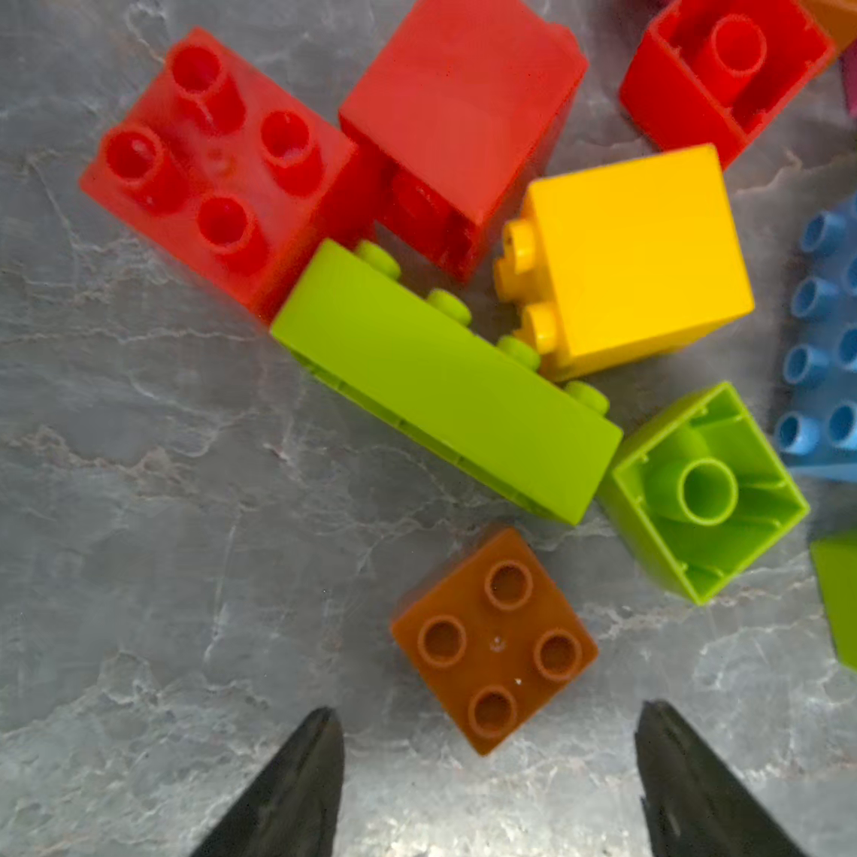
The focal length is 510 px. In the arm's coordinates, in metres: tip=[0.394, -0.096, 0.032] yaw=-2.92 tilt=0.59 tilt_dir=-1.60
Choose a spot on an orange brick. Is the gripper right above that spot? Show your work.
Orange brick: at (494, 640)
Where the gripper would land: (483, 734)
Gap right in the picture ~ 0.002 m
Gap up in the picture ~ 0.016 m
Picture right, in the arm's axes = (cos(yaw), sin(yaw)) = (cos(-2.92), sin(-2.92)) = (-0.976, -0.220)
Picture up, in the arm's axes = (-sin(yaw), cos(yaw)) = (0.220, -0.976)
Move = gap right * picture right + gap up * picture up = 0.002 * (-0.976, -0.220) + 0.016 * (0.220, -0.976) = (0.002, -0.016) m
Target = tip + move = (0.394, -0.096) + (0.002, -0.016) = (0.396, -0.112) m
Length of the move = sqrt(0.002**2 + (-0.016)**2) = 0.016 m
Lined up (within 0.02 m)? 0.016 < 0.02, so yes
